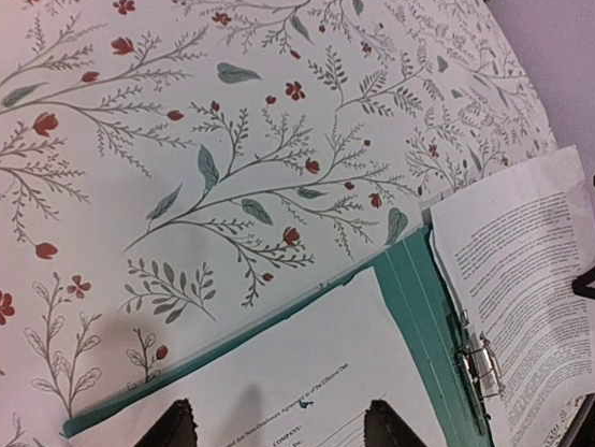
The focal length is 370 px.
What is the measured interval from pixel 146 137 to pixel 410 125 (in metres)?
0.223

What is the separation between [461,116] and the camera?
35.8 centimetres

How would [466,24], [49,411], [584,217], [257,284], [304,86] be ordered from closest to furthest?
1. [49,411]
2. [257,284]
3. [304,86]
4. [584,217]
5. [466,24]

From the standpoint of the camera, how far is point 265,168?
0.231 m

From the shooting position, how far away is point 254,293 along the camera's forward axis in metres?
0.207

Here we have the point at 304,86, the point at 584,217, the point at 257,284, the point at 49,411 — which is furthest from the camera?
the point at 584,217

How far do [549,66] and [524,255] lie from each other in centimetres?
43.6

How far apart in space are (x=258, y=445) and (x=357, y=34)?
34.0cm

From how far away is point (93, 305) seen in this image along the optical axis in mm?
165

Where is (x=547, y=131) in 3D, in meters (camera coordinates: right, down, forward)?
(0.406, -0.149, 0.489)

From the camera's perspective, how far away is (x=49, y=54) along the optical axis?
7.05 inches

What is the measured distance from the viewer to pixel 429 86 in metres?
0.343

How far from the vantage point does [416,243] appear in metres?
0.274

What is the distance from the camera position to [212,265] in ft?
0.657

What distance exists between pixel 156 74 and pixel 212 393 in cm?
19.6

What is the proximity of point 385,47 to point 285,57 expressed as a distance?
0.123 meters

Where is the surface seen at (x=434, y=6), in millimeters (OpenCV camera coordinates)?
(186, -289, 410)

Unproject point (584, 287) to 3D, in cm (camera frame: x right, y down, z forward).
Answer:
(30.1, 6.4, 29.8)

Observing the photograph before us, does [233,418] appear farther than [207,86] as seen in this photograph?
No

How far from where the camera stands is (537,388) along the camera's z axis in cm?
31.4

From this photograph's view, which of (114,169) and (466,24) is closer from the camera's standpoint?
(114,169)

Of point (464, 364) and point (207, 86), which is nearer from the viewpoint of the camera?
point (207, 86)

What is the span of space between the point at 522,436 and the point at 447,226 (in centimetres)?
24.2
